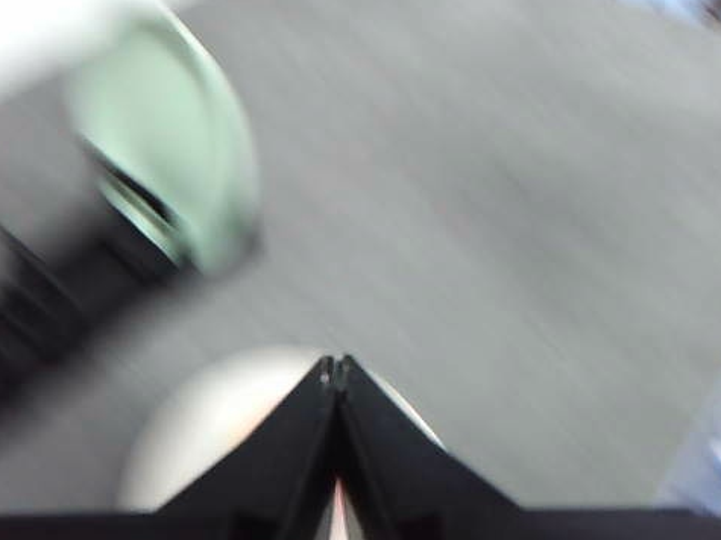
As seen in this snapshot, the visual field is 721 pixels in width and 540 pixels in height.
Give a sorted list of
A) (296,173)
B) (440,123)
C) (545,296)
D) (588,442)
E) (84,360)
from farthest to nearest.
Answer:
(440,123), (296,173), (545,296), (84,360), (588,442)

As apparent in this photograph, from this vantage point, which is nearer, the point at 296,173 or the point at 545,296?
the point at 545,296

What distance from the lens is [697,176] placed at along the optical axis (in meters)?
0.661

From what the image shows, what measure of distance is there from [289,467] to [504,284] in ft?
1.672

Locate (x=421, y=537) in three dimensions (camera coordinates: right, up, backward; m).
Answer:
(0.006, -0.025, -0.065)

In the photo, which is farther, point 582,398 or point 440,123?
point 440,123

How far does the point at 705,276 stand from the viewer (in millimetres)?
580

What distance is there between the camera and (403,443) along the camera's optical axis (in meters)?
0.096

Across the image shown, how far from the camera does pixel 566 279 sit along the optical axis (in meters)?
0.584

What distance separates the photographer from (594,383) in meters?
0.517

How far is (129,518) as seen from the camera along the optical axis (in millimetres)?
57

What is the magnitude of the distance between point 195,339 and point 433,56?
45.9 cm

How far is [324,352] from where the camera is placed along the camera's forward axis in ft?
1.773

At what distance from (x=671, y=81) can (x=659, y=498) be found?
48.9cm

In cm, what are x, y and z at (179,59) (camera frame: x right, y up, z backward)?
(-14.3, 16.6, -53.5)

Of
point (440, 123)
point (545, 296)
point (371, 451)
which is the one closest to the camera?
point (371, 451)

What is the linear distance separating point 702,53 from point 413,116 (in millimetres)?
346

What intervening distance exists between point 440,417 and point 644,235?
10.19 inches

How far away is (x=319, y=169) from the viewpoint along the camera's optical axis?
687 millimetres

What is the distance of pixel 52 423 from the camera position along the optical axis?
503 mm

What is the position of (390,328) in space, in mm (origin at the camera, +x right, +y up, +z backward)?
(24, -47, -555)

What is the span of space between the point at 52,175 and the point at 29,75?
18.4 centimetres
